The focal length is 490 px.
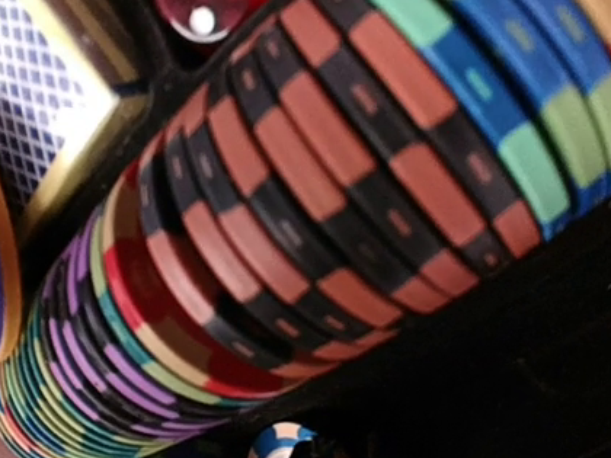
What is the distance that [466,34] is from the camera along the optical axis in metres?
0.033

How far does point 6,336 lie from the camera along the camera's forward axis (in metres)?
0.072

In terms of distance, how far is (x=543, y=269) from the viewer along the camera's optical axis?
7.7 cm

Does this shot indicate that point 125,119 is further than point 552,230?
Yes

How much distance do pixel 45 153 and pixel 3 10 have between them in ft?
0.080

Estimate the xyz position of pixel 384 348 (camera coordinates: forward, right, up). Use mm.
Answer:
(92, 15, -23)

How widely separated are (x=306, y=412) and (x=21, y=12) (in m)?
0.096

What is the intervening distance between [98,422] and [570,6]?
0.081m

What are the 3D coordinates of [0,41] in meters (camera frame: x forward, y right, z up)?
(0.065, -0.050, 0.029)

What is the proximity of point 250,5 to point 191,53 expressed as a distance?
0.011m

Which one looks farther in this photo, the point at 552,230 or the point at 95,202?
the point at 95,202

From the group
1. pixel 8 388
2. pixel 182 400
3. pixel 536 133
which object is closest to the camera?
pixel 536 133

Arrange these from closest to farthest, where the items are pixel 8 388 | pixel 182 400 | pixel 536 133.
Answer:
pixel 536 133 → pixel 182 400 → pixel 8 388

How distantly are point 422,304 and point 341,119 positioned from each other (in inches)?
0.84

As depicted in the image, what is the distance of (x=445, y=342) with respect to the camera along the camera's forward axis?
0.088 m

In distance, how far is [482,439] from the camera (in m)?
0.088

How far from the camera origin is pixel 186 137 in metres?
0.050

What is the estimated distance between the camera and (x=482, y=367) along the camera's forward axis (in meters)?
0.088

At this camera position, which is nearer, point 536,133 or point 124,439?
point 536,133

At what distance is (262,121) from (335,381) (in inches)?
2.77

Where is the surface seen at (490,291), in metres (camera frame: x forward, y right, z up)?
(0.081, 0.032, -0.011)

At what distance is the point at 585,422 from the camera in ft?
0.245

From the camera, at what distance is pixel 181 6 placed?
63mm
